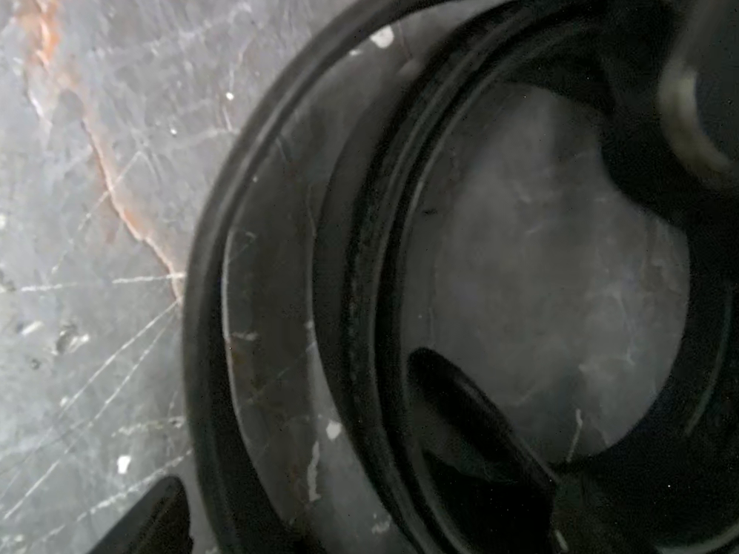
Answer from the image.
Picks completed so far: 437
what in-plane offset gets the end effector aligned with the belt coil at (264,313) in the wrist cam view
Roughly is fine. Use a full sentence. Aligning the claw with the belt coil at (264,313) in the tool frame takes 1 in left and 0 in up.
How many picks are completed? 437 picks
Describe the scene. A black, strap-like item lies in loose loops on a worn grey surface. The surface has pale scratches, white specks and a rusty orange streak at the upper left. Dark, blurry shapes, probably parts of the gripper, show at the bottom of the view.
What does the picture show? A close view of a coiled black band, which looks like a belt, on a scratched grey surface.
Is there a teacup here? No, none in view.
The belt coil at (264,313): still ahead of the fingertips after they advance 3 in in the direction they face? No
